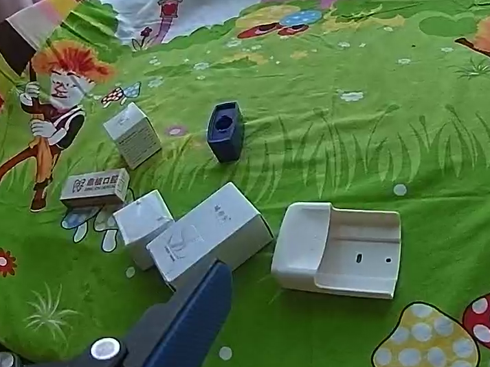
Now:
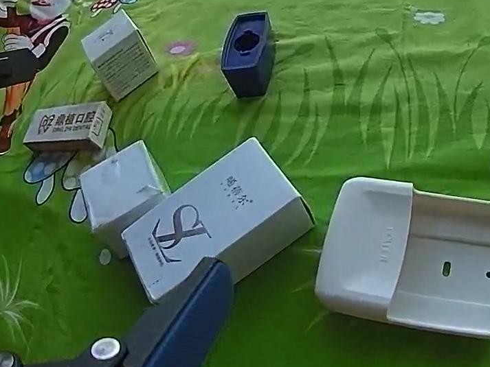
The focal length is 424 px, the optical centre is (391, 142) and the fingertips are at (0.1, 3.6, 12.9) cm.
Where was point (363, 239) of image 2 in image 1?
[299, 239]
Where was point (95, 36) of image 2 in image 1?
[115, 121]
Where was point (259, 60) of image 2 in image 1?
[232, 135]
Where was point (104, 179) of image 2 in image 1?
[130, 216]
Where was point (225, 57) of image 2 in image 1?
[209, 135]
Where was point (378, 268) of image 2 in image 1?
[308, 254]
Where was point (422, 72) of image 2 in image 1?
[344, 135]
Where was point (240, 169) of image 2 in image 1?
[222, 201]
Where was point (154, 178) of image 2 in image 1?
[166, 212]
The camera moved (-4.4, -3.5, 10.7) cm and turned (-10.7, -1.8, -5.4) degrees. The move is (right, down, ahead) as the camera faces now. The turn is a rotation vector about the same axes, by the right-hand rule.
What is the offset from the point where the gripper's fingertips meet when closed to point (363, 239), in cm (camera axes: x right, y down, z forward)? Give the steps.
In image 1: (299, 239)
Lens distortion: small
Corrected for the turn = (299, 239) rotated by (10.7, 1.8, 5.4) degrees = (310, 150)
Shift in y = 150 - 239 = -89 px
Pixels from centre = 150 - 142 = 8 px
Depth = (focal length * move down - pixels from centre * move ahead) / shift = (424 * (-3.5) - 8 * 10.7) / (-89) = (-1484 - 85.6) / (-89) = -1569.6 / (-89) = 17.6 cm
Right of the camera = (x - centre x) * depth / focal length = (363 - 391) * 17.6 / 424 = -1.2 cm
Down from the camera = (y - centre y) * depth / focal length = (239 - 142) * 17.6 / 424 = 4.0 cm
From the fingertips = (right, down, depth) - fingertips = (-1.2, 4.0, 17.6) - (0.1, 3.6, 12.9) = (-1.3, 0.4, 4.7) cm
Would closing now pinch that exact spot? no
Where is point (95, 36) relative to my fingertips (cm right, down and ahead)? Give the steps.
In image 1: (115, 121)
Lens distortion: large, but it has little effect on this depth
Corrected for the turn = (115, 121) rotated by (10.7, 1.8, 5.4) degrees = (132, 15)
Shift in x = 132 - 95 = 37 px
Pixels from centre = 132 - 391 = -259 px
Depth = (focal length * move right - pixels from centre * move ahead) / shift = (424 * (-4.4) - (-259) * 10.7) / 37 = (-1865.6 - (-2771.3)) / 37 = 905.7 / 37 = 24.5 cm
Right of the camera: about -21.4 cm
Down from the camera: about -7.7 cm
From the fingertips = (right, down, depth) - fingertips = (-21.4, -7.7, 24.5) - (0.1, 3.6, 12.9) = (-21.5, -11.3, 11.6) cm
Would closing now pinch that exact spot? no
